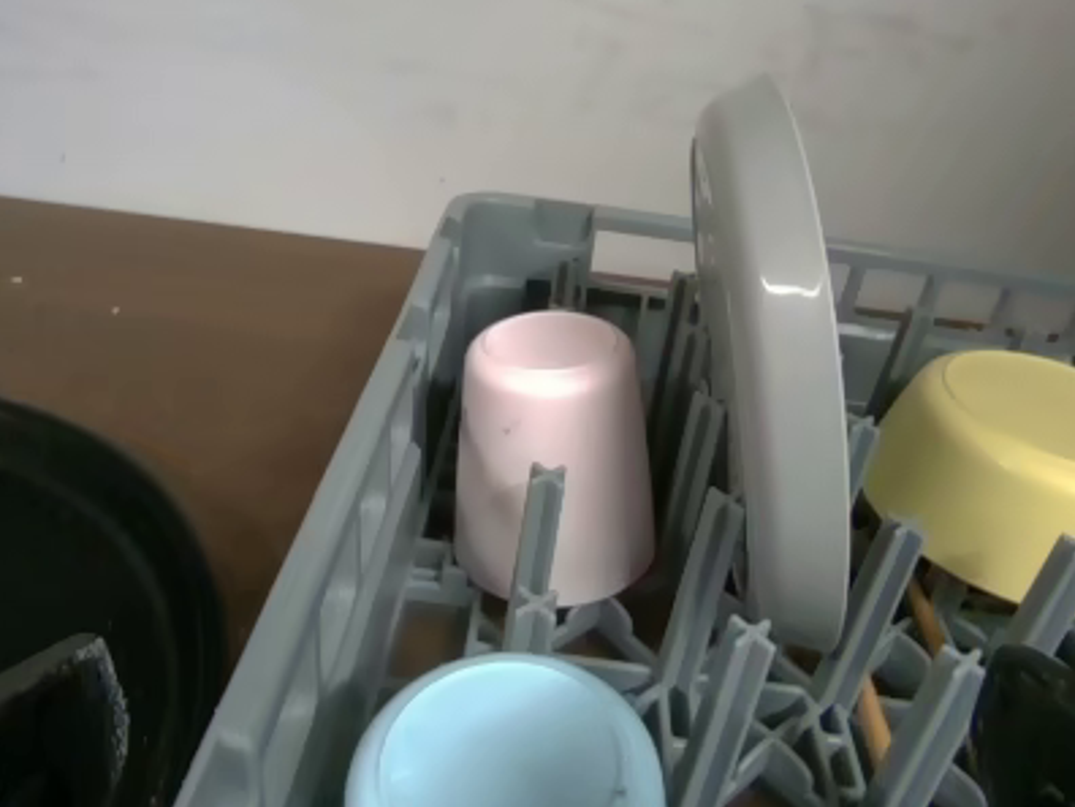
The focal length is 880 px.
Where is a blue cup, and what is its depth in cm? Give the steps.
Location: (503, 762)
Endpoints: (356, 755), (655, 755)
Span in the image = 655 − 356 = 299 px
Real span ≈ 5.5 cm
Distance from the camera = focal length × real span ÷ span in the image = 880 × 5.5 ÷ 299 = 16.2 cm
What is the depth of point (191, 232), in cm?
59.9
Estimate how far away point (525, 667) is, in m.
0.178
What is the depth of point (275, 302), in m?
0.525
